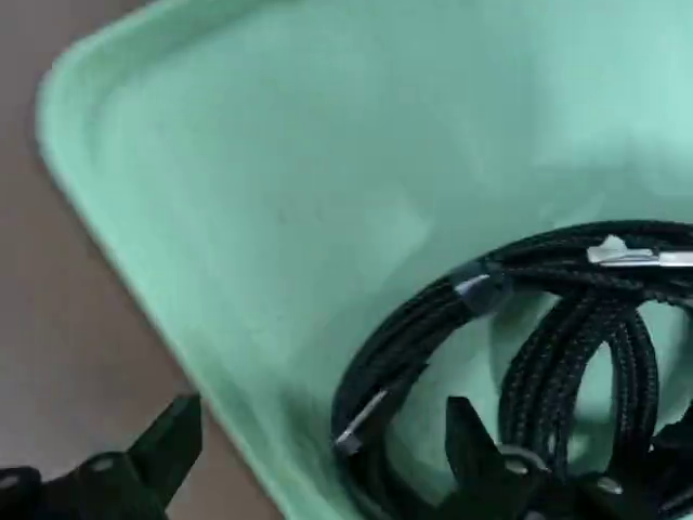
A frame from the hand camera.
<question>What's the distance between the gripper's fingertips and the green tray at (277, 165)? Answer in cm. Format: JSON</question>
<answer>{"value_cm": 9.3}</answer>
